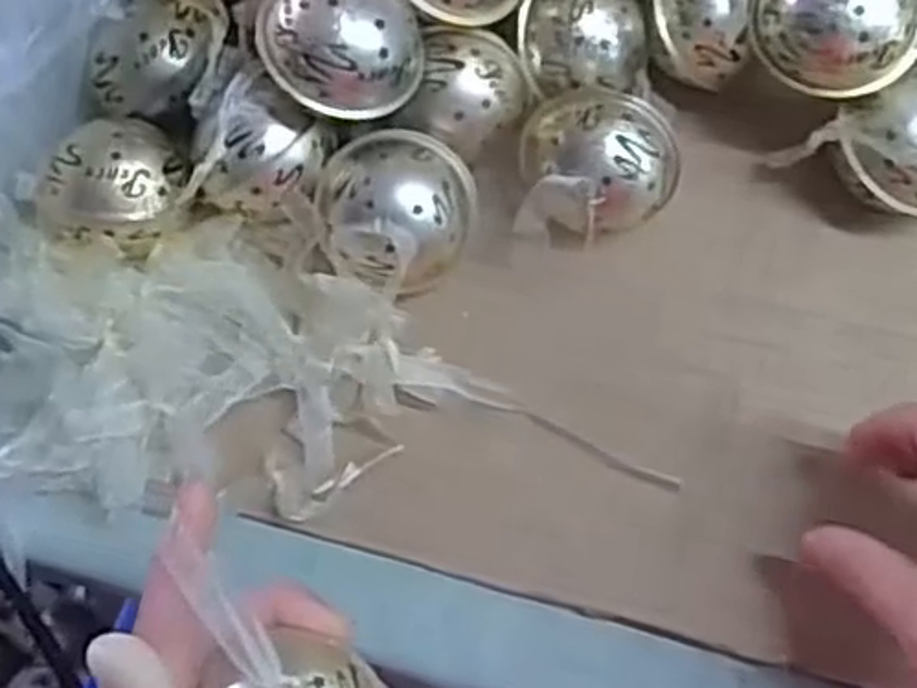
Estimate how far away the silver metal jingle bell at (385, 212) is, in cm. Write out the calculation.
Edge pixels: (399, 128), (400, 296)
Real size ≈ 6.4 cm
Size in the image = √((400 − 399)² + (296 − 128)²) = 168 px
Focal length ≈ 1120 px
Depth = focal length × real size / size in the image = 1120 × 6.4 / 168 = 42.7 cm
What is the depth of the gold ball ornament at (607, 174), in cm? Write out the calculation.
Edge pixels: (518, 164), (681, 164)
Real size ≈ 6.2 cm
Size in the image = 681 − 518 = 163 px
Depth = focal length × real size / size in the image = 1120 × 6.2 / 163 = 42.6 cm
